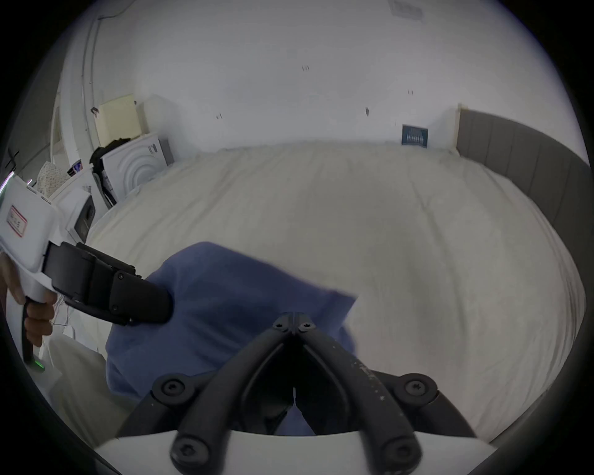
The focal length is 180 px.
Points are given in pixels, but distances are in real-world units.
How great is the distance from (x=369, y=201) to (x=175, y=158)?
1700 mm

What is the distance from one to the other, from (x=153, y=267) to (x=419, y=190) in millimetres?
566

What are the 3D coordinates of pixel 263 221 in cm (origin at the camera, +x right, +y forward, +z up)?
(-5.8, 30.0, 2.8)

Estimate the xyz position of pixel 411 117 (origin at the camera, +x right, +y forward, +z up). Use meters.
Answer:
(0.680, 0.740, 0.719)

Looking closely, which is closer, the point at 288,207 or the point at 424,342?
the point at 424,342

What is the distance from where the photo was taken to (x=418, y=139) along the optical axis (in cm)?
80.6

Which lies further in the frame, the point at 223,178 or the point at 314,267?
the point at 223,178

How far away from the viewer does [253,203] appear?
353mm

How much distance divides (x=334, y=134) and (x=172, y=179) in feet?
3.053

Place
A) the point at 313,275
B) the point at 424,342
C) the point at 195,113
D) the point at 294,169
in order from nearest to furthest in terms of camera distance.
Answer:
1. the point at 424,342
2. the point at 313,275
3. the point at 294,169
4. the point at 195,113

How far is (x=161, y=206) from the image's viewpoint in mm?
436

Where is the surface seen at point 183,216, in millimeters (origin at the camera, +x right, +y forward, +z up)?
(-266, 357, 51)

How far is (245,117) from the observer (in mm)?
963

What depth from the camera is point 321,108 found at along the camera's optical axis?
2.795ft

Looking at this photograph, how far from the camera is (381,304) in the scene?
0.170 metres

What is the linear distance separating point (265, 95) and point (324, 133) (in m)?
0.451

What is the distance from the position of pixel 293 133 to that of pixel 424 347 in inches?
45.91

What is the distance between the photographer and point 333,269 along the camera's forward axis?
21.3cm

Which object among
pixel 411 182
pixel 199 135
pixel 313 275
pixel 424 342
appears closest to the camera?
pixel 424 342

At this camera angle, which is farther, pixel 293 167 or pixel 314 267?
pixel 293 167

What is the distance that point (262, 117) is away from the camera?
0.947 meters

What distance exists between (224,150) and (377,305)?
48.99 inches

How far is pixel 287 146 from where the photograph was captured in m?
0.810
